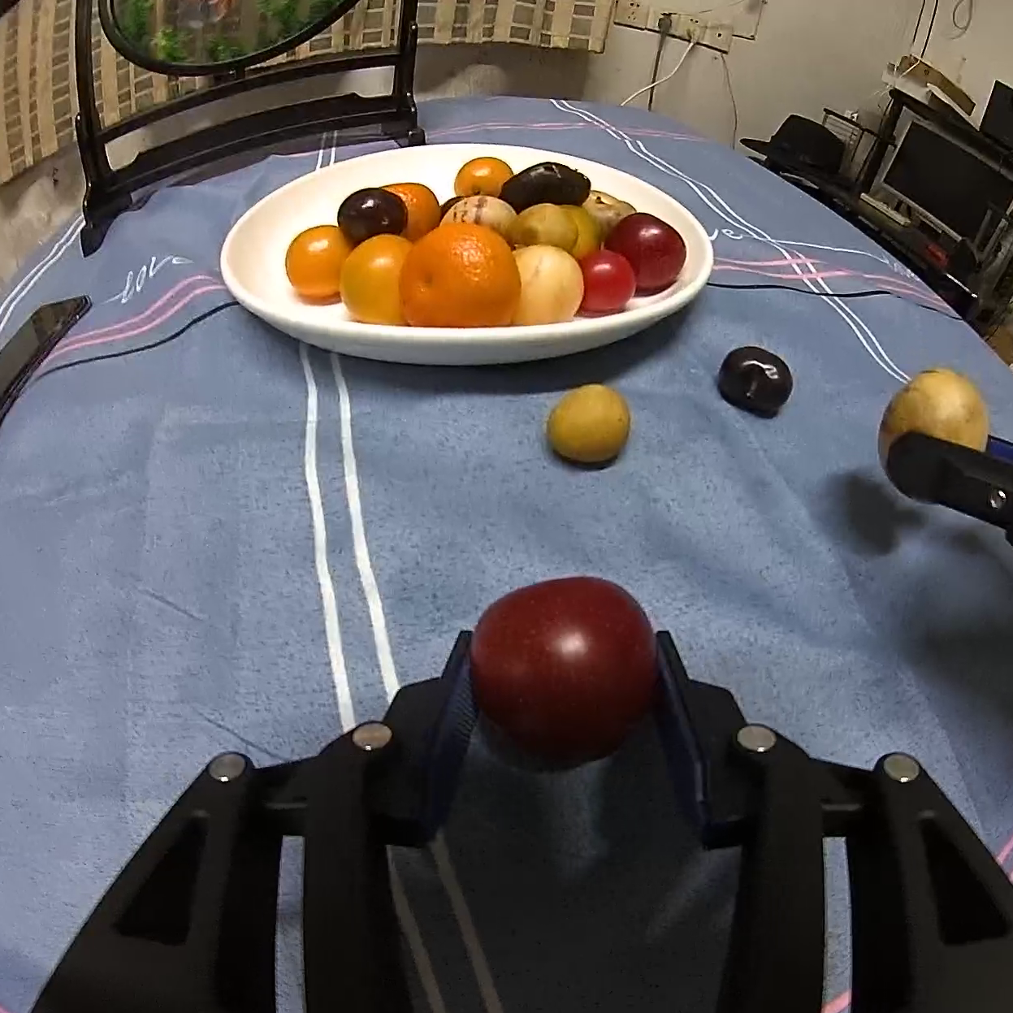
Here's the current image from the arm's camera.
To fix the centring error on the white plate at [257, 244], should the camera be rotated left or right?
=> Left.
Want the white plate at [257, 244] closer to the image centre? Push it from which side, left or right?
=> Left.
